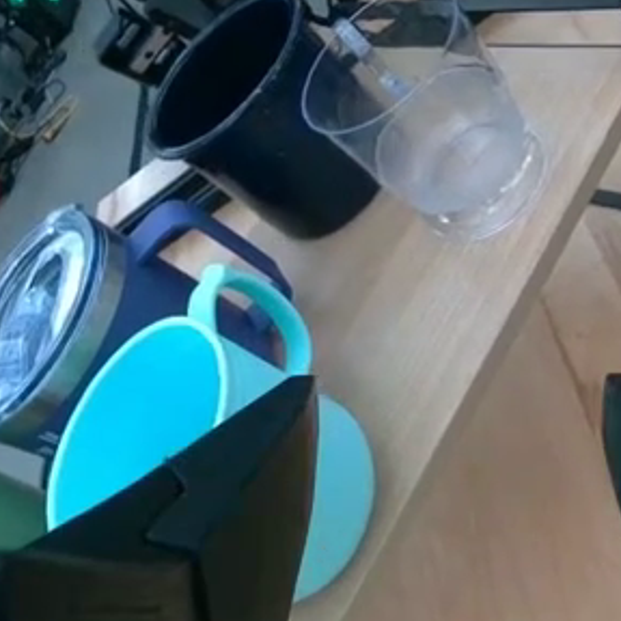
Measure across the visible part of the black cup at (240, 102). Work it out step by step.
Actual span: about 11.8 cm
Edge pixels: (209, 23), (293, 236)
Apparent span = sqrt((293 - 209)^2 + (236 - 23)^2) = 229 px
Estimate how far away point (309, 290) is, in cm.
35.8
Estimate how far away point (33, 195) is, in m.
3.853
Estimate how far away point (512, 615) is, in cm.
36.8
